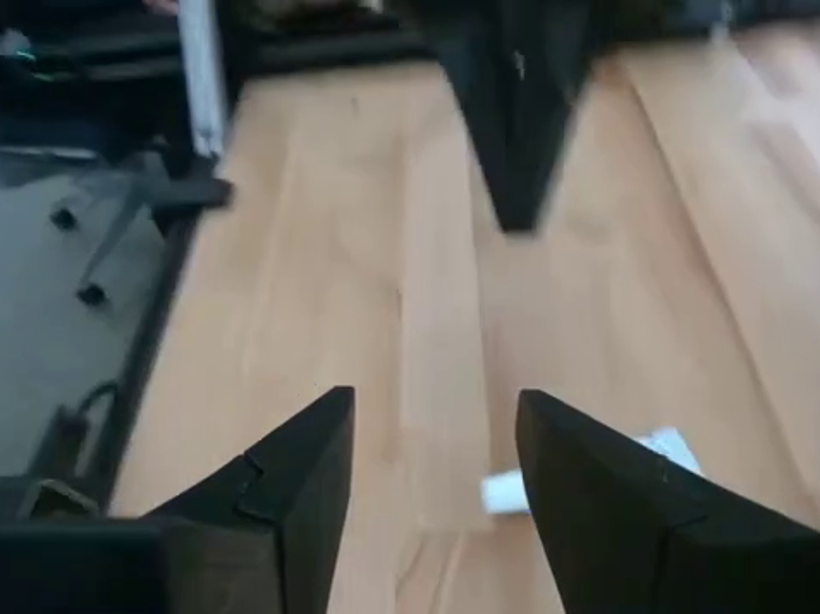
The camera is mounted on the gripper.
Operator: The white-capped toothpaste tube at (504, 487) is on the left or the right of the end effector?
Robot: Right
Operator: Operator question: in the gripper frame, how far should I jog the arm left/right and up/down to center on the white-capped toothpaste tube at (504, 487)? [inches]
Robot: Right by 1.5 in, then down by 4.1 in
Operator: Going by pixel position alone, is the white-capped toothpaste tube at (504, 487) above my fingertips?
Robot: No
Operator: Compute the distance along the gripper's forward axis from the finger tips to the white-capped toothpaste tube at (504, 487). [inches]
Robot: 4.3 in
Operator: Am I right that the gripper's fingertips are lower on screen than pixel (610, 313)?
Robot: Yes
